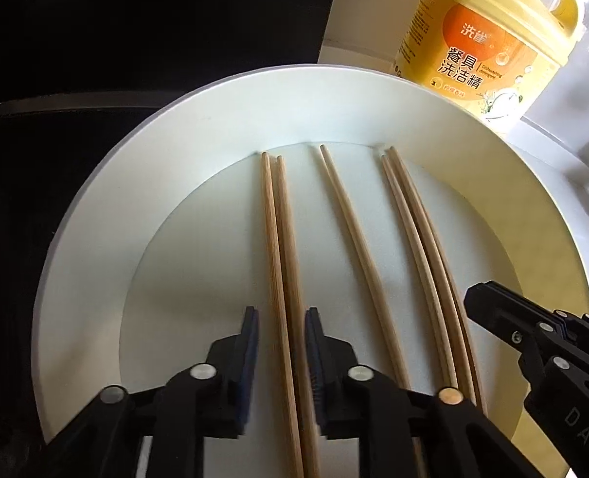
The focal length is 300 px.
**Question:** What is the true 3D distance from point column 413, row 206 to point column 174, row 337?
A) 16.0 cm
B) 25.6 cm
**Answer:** A

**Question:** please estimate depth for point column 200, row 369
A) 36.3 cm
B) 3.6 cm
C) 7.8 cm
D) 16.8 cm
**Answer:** C

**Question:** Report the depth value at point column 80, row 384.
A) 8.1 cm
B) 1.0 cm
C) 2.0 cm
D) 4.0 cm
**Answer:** A

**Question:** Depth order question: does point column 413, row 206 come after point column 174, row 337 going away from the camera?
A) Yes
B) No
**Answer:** A

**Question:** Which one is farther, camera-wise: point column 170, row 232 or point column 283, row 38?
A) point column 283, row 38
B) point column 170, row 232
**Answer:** A

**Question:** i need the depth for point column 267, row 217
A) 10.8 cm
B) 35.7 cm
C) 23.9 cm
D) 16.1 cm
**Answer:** D

